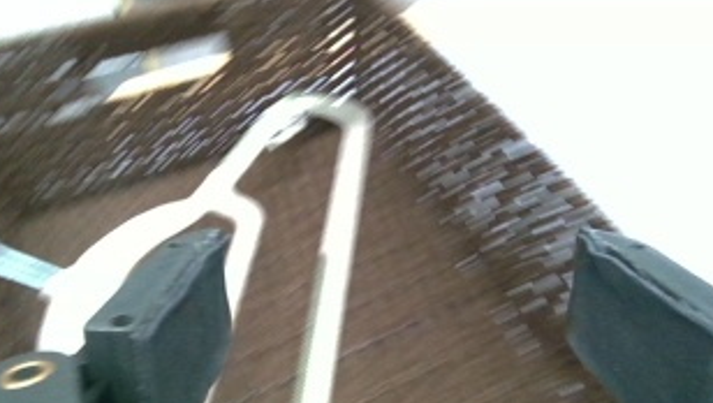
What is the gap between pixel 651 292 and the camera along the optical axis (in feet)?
0.251

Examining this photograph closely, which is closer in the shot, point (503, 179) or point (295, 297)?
point (503, 179)

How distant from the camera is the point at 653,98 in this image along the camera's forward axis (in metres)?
0.423

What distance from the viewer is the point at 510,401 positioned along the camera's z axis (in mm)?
253

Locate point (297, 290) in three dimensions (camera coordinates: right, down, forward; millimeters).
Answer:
(-36, 53, 297)

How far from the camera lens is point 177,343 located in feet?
0.244

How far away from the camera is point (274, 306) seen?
290mm

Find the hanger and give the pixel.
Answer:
[322,290]

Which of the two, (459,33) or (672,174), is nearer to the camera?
(672,174)

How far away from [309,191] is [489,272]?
0.133 meters

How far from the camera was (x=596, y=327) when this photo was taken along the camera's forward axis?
0.091m

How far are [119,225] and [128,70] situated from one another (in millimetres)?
100

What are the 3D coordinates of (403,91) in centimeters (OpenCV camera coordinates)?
(2.8, -6.5, 30.6)

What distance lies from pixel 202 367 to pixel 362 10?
27.8 centimetres

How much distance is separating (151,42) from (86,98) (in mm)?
52

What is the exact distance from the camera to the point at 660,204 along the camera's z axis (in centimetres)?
34.7

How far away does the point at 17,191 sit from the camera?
31.6cm
